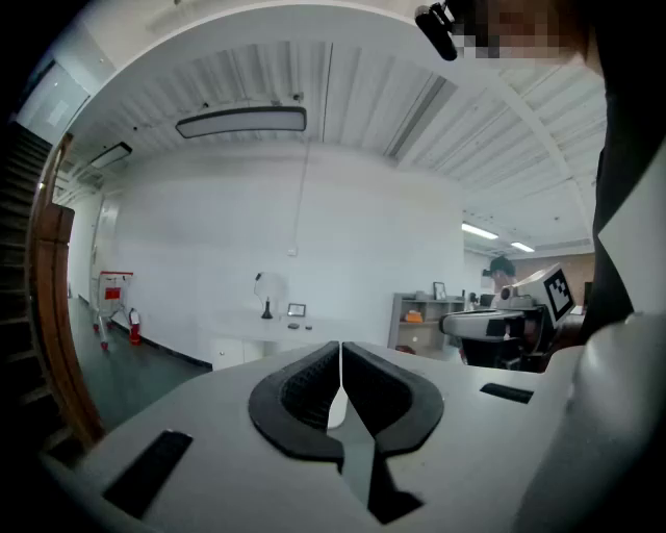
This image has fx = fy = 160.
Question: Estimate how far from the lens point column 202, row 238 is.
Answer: Around 1.34 m.

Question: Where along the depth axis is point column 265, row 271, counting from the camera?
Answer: Around 1.40 m.

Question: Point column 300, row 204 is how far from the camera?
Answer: Around 1.46 m.

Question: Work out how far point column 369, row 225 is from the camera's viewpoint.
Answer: Around 1.52 m.

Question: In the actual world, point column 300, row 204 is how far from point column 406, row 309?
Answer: Around 1.48 m.

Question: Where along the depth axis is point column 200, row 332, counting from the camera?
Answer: Around 1.29 m.

